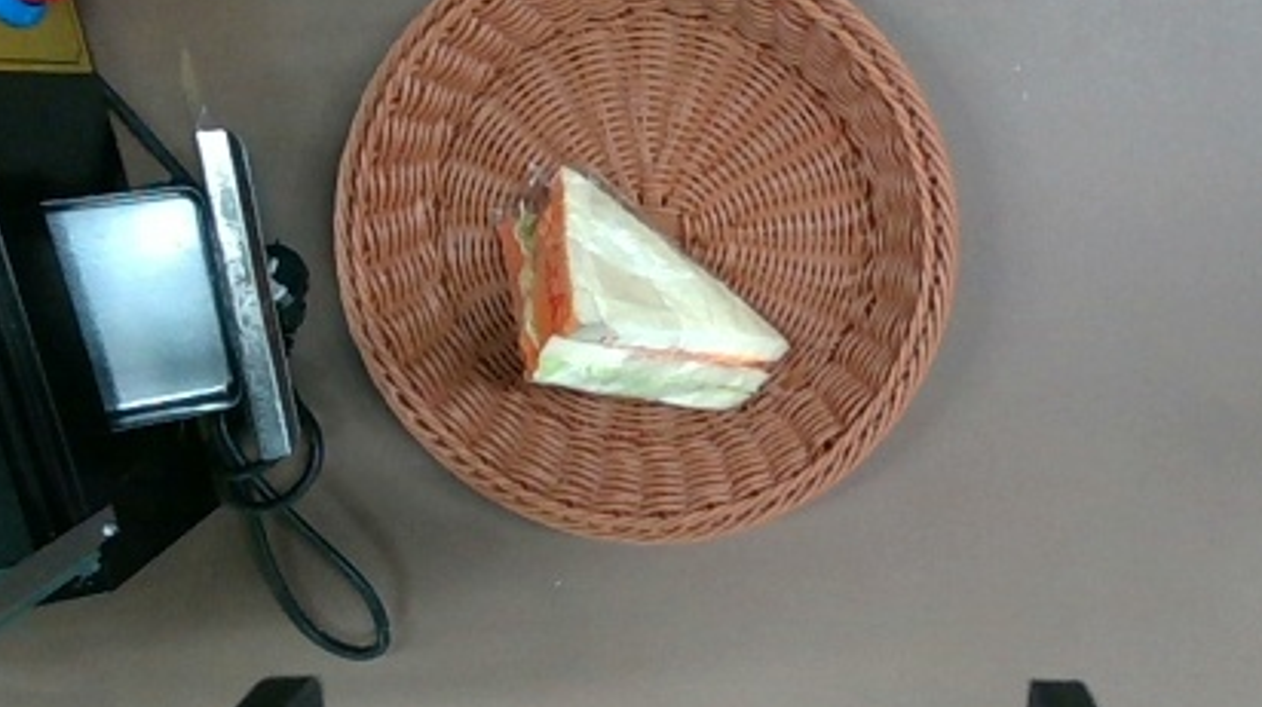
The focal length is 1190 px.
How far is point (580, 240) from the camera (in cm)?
52.5
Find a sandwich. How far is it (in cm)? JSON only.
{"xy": [635, 301], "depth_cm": 51.7}
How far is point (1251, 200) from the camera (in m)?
0.614
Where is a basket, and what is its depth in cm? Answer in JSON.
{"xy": [647, 231], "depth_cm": 55.7}
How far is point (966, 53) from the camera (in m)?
0.596
